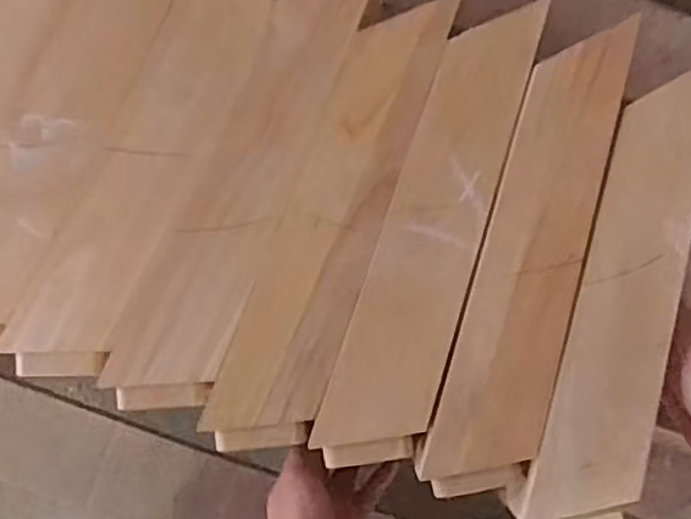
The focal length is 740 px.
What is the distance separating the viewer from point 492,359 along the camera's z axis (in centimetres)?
44.3

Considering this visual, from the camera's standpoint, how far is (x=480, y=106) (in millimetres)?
458

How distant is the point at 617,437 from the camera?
437 millimetres

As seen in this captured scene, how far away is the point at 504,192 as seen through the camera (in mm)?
452

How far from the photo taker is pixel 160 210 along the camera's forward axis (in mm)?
451

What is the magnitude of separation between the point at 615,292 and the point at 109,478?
16.22 inches

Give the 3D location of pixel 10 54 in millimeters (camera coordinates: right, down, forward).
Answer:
(-204, -125, 455)

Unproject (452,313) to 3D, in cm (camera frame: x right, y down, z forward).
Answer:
(6.4, 3.2, 44.7)

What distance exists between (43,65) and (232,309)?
0.19 metres

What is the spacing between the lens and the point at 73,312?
44.3 centimetres

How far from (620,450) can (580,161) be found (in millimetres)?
172

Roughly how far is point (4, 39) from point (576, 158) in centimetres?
35.3

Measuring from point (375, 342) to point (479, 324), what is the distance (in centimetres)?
6.3

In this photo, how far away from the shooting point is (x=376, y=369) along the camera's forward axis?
1.462 feet

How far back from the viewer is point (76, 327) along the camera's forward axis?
442 millimetres

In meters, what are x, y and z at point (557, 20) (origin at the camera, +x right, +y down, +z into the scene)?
(0.161, -0.182, 0.576)

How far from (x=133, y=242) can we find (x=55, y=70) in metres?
0.12

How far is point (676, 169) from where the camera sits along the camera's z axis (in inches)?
17.66
